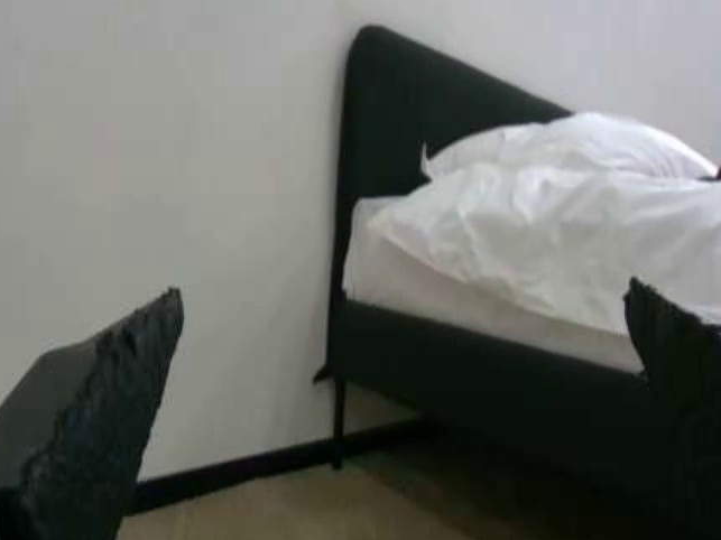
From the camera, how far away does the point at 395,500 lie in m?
1.204

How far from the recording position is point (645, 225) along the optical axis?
800mm

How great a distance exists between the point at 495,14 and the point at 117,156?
3.799 feet

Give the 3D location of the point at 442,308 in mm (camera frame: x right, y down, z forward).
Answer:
(161, 58, 1064)

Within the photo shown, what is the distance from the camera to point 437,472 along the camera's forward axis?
135.9 cm

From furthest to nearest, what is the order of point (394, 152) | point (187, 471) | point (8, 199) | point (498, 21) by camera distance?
point (498, 21) > point (394, 152) > point (187, 471) > point (8, 199)

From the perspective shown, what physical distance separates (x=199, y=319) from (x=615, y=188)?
0.800 m

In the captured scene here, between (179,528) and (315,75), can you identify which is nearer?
(179,528)

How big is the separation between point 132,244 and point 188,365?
8.52 inches

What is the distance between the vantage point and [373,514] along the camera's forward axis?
1144 millimetres

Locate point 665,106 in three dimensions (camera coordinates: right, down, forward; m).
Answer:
(1.417, -0.566, 2.546)

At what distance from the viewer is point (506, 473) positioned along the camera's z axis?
1.385 m

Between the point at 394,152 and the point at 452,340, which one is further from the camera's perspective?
the point at 394,152

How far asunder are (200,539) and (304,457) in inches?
14.21

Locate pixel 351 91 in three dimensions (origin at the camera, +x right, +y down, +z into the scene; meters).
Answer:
(-0.020, -0.320, 1.326)

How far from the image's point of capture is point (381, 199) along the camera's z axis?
134.4 cm

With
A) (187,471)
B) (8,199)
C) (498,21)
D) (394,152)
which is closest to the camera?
(8,199)

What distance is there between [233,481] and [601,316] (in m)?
0.807

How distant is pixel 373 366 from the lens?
1.243m

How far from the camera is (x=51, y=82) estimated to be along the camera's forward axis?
36.52 inches

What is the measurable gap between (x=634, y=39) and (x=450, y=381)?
1781 mm

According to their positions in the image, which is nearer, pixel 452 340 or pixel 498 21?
pixel 452 340

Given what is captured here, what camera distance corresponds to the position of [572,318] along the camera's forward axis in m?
0.848
